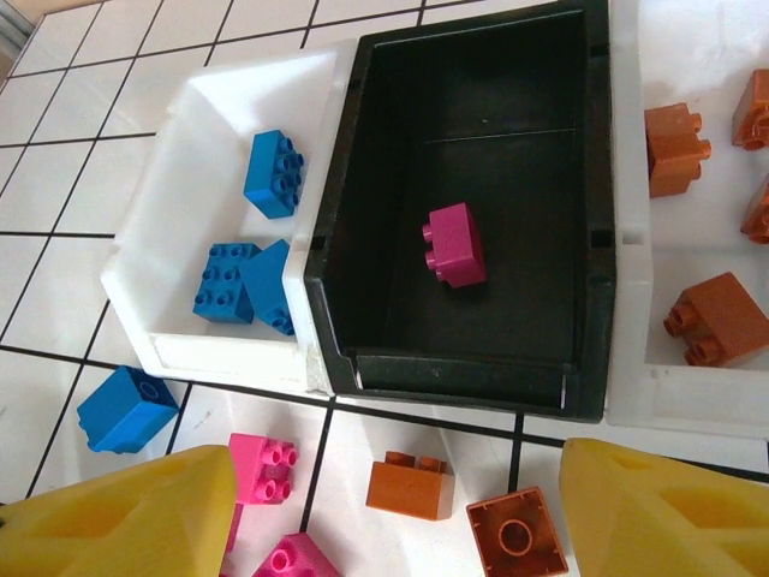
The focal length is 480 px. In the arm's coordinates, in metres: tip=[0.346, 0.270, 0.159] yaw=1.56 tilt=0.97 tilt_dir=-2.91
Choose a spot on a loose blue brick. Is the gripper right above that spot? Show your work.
Loose blue brick: pixel (126, 409)
Going straight down, the gripper lands at: (490, 500)
Gap right in the picture: about -0.197 m
Gap up in the picture: about 0.052 m
Picture right, in the arm's axes = (cos(yaw), sin(yaw)) = (cos(1.56), sin(1.56)) = (0.011, 1.000)
Picture up, in the arm's axes = (-sin(yaw), cos(yaw)) = (-1.000, 0.011)
Move = gap right * picture right + gap up * picture up = -0.197 * (0.011, 1.000) + 0.052 * (-1.000, 0.011) = (-0.054, -0.196) m
New position = tip + move = (0.346, 0.270) + (-0.054, -0.196) = (0.292, 0.074) m
Length of the move = sqrt((-0.054)^2 + (-0.196)^2) = 0.203 m
Lined up (within 0.02 m)? 0.203 >= 0.02, so no
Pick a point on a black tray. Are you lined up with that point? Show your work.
Black tray: pixel (505, 156)
Going straight down, the gripper lands at: (490, 500)
Gap right in the picture: about 0.028 m
Gap up in the picture: about 0.185 m
Picture right, in the arm's axes = (cos(yaw), sin(yaw)) = (cos(1.56), sin(1.56)) = (0.011, 1.000)
Picture up, in the arm's axes = (-sin(yaw), cos(yaw)) = (-1.000, 0.011)
Move = gap right * picture right + gap up * picture up = 0.028 * (0.011, 1.000) + 0.185 * (-1.000, 0.011) = (-0.185, 0.030) m
New position = tip + move = (0.346, 0.270) + (-0.185, 0.030) = (0.161, 0.300) m
Length of the move = sqrt((-0.185)^2 + 0.030^2) = 0.187 m
Lined up (within 0.02 m)? 0.187 >= 0.02, so no
